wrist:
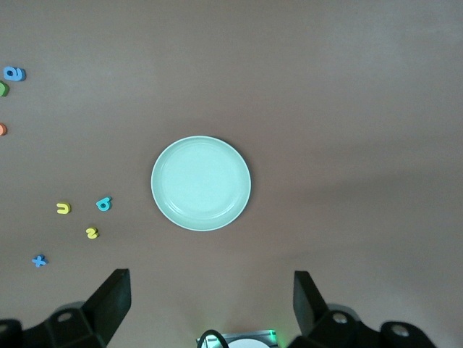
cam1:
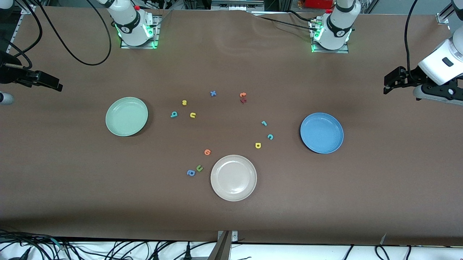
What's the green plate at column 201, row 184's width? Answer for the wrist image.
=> Width-wise, the green plate at column 201, row 184 comes in at 7.9 inches.
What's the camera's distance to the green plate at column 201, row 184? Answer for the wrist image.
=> The green plate at column 201, row 184 is at a depth of 22.9 inches.
